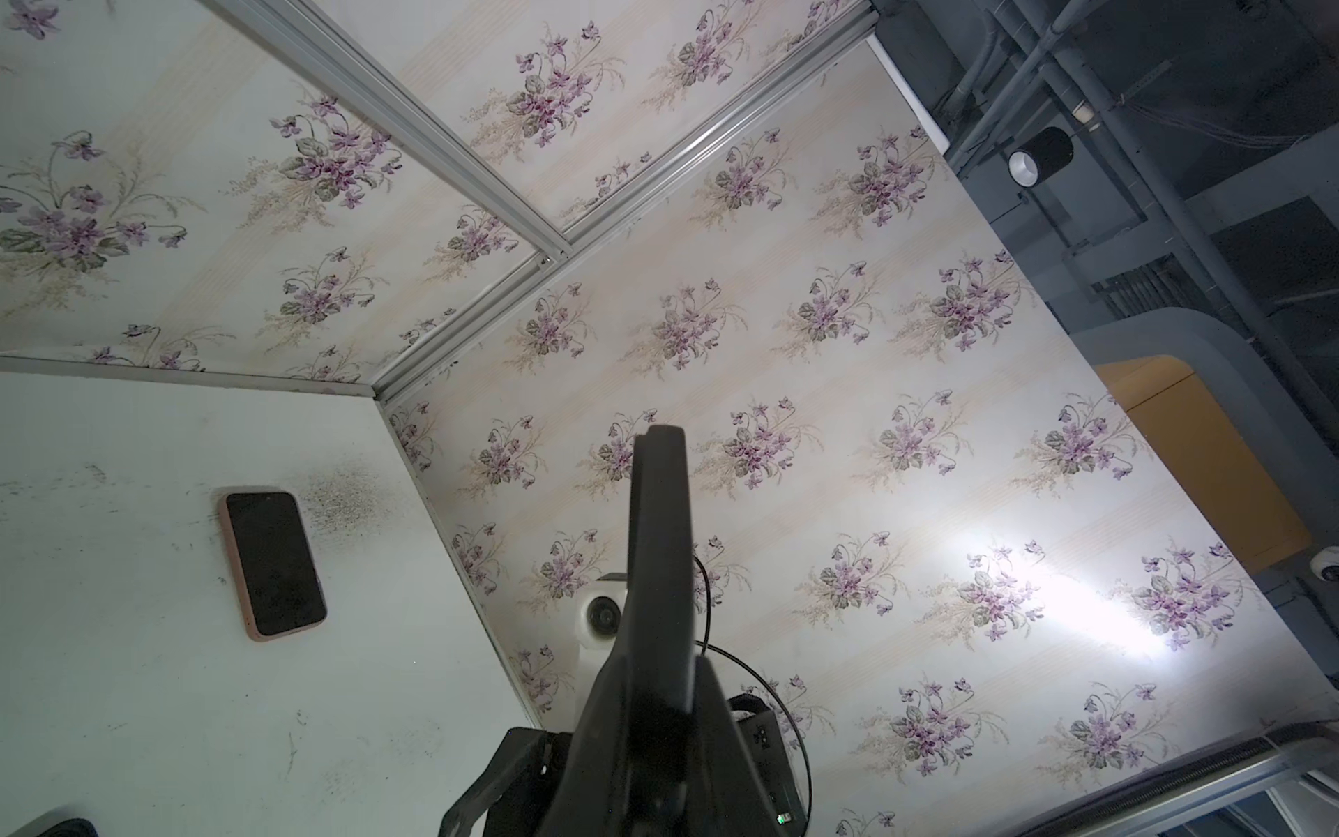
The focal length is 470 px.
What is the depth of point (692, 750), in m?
0.07
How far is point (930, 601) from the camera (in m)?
0.69
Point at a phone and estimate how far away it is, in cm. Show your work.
Location: (281, 597)
Edge pixels: (252, 492), (290, 633)
Apparent size = √((290 - 252)² + (633 - 492)²) = 146 px
Physical size ≈ 14.9 cm
Depth = focal length · physical size / apparent size = 470 · 14.9 / 146 = 48.0 cm
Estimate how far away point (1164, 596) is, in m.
0.63
